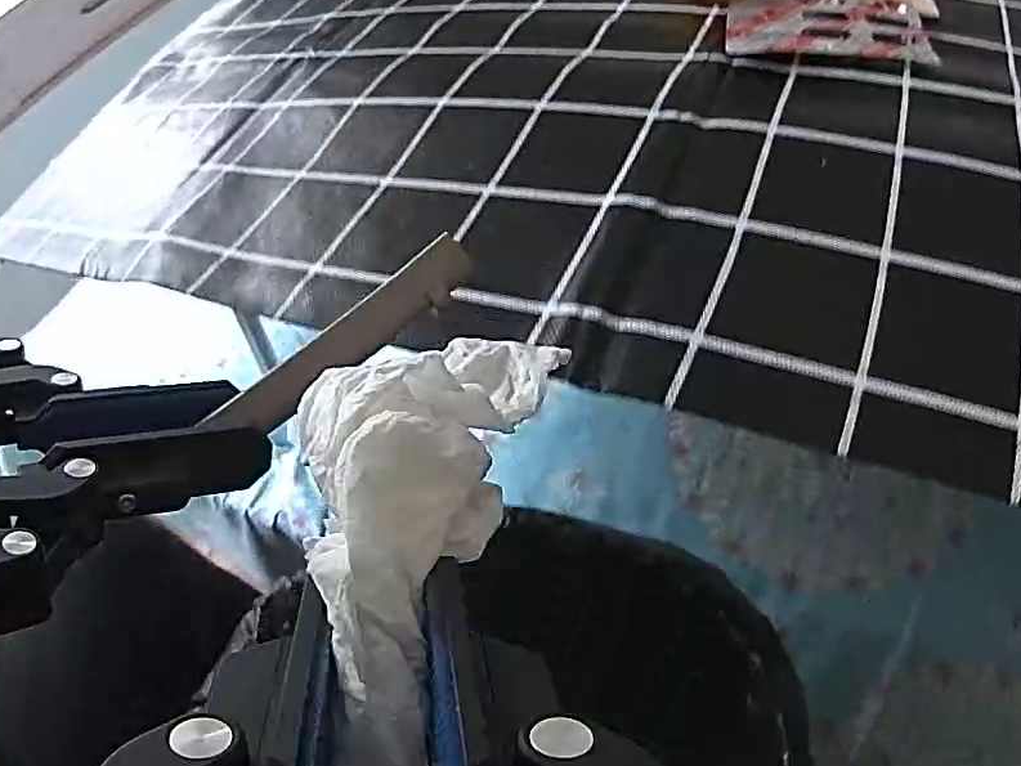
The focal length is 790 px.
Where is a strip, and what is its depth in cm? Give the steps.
Location: (371, 331)
Endpoints: (240, 428), (465, 251)
Size in pixels = sqrt((465 - 240)**2 + (428 - 251)**2) = 286 px
Physical size ~ 7.3 cm
Depth = focal length * physical size / size in pixels = 790 * 7.3 / 286 = 20.2 cm
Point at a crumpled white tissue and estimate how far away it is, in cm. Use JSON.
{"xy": [404, 461], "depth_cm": 11.0}
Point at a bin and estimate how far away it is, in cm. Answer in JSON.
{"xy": [654, 614], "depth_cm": 29.0}
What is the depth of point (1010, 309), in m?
0.17
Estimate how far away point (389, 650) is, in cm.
10.2
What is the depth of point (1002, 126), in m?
0.21
